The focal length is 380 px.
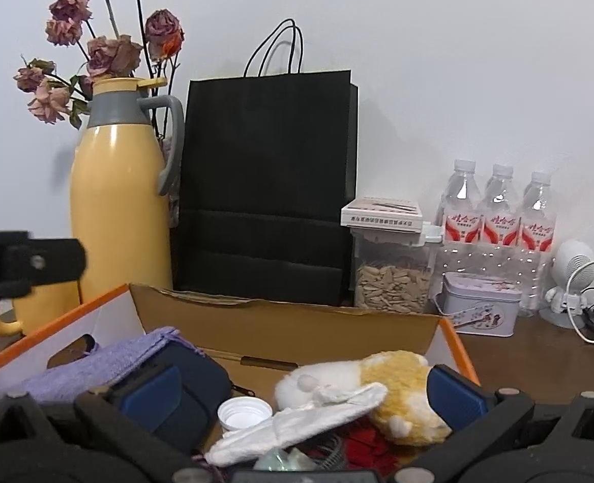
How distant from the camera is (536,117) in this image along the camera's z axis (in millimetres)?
497

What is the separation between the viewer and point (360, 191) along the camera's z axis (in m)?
0.600

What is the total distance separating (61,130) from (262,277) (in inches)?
24.96

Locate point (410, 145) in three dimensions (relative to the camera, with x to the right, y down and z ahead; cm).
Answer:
(17.7, -15.3, 56.5)

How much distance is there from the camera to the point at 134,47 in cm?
45.4

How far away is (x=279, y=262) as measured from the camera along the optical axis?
526mm

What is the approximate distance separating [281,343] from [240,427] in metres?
0.130

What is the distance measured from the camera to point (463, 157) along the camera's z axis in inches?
21.44

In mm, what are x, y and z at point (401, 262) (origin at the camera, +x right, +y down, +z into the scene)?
(133, 26, 471)

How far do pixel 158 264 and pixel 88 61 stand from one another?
31.8cm

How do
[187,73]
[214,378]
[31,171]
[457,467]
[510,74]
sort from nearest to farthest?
[457,467]
[214,378]
[510,74]
[187,73]
[31,171]

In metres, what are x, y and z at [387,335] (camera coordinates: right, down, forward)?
(0.084, 0.086, 0.336)

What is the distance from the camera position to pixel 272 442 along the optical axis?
184 millimetres

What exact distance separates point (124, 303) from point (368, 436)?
282 mm

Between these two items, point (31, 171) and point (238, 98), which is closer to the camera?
point (238, 98)

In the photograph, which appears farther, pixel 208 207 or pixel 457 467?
pixel 208 207

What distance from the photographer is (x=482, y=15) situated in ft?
1.596

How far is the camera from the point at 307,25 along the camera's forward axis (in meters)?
0.566

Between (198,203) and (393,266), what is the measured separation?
297 mm

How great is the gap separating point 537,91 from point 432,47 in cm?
18.7

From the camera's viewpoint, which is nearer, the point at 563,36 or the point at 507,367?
the point at 507,367

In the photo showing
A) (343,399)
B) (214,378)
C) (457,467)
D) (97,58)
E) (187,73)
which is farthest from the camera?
(187,73)

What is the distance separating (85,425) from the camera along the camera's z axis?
0.234 feet
